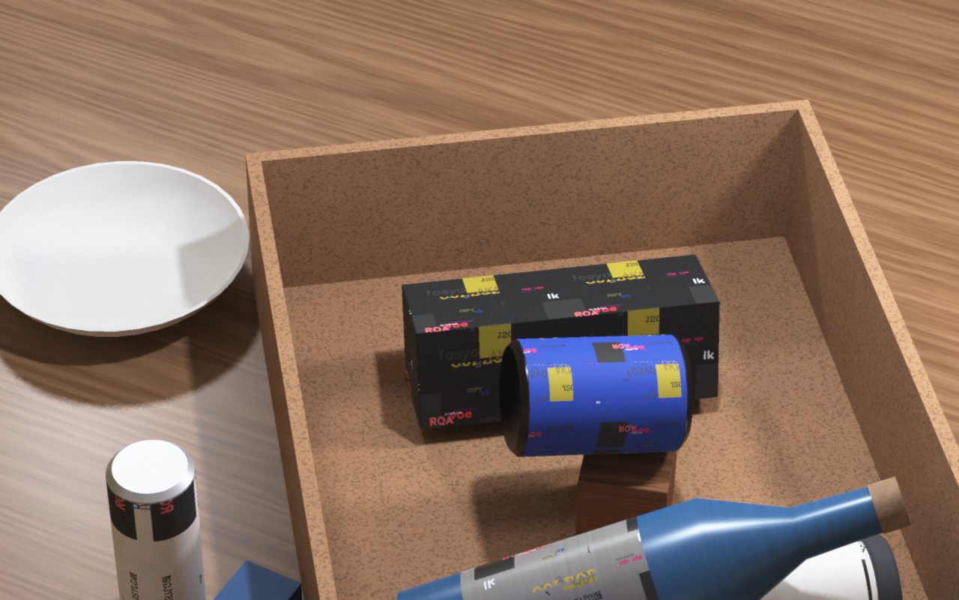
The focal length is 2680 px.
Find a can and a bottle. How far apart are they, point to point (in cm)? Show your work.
Can: at (596, 395), depth ≈ 165.4 cm
Bottle: at (682, 552), depth ≈ 154.4 cm
Difference across the image ≈ 9.7 cm
Depth difference = 165.4 - 154.4 = 11.0 cm
Total distance = sqrt(difference across the image^2 + depth difference^2) = sqrt(9.7^2 + 11.0^2) = 14.7 cm
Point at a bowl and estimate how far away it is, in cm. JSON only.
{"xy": [119, 247], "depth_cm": 194.6}
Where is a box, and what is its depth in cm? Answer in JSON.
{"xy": [547, 305], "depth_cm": 177.9}
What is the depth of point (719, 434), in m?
1.808
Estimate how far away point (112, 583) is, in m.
1.705
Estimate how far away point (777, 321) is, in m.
1.895
